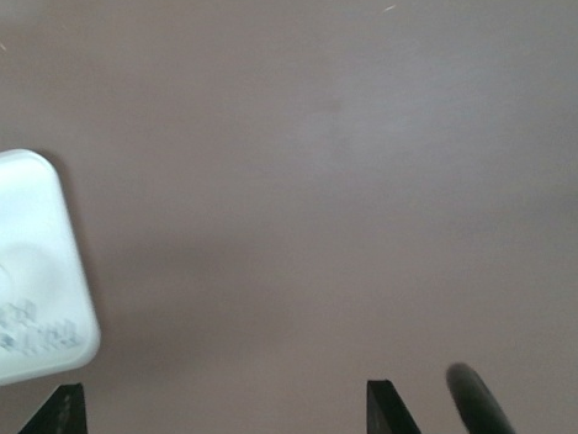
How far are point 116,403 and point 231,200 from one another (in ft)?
0.79

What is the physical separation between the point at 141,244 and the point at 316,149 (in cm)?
19.8

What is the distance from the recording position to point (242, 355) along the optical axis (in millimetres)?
481

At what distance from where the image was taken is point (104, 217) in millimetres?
466

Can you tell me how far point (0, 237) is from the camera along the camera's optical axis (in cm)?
46.1

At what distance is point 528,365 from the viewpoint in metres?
0.49

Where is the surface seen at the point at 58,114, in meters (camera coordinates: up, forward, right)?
(0.102, 0.458, -0.229)

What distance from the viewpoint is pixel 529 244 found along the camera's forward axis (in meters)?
0.49

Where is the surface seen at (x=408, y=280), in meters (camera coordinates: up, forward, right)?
(-0.063, 0.483, 0.118)

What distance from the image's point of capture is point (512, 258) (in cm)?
48.7

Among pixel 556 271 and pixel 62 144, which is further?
pixel 556 271

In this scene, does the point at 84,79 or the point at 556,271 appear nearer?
the point at 84,79

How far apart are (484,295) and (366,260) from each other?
12.3 centimetres

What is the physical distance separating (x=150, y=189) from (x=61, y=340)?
18.1cm

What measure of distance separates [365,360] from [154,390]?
8.52 inches

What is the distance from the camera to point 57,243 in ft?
1.52

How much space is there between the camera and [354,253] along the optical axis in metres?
0.48

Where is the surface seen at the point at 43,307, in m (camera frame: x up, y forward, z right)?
(-0.092, 0.467, -0.249)

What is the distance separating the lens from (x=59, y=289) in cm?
46.6

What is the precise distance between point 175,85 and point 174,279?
192 mm
